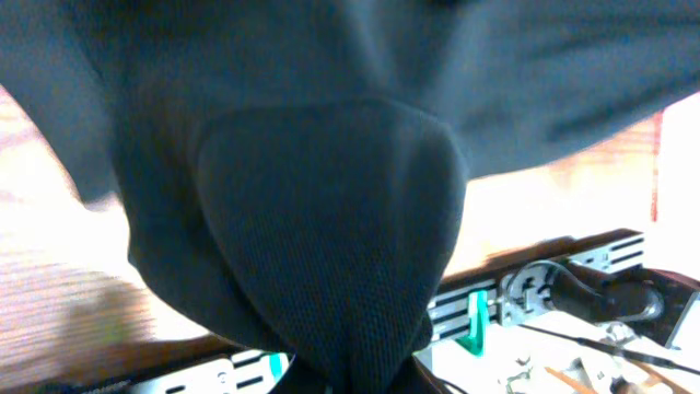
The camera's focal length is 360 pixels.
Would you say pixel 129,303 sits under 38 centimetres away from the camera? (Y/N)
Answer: Y.
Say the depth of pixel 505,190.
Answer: 44.1 centimetres.
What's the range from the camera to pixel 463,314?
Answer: 40.7 centimetres.
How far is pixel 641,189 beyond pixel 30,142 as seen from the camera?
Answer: 30.7 centimetres.
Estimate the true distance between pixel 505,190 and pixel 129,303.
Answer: 41.5 centimetres.
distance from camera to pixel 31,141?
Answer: 25.1 centimetres.
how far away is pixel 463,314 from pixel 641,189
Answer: 39.3 centimetres.
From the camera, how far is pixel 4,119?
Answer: 24.4 centimetres.
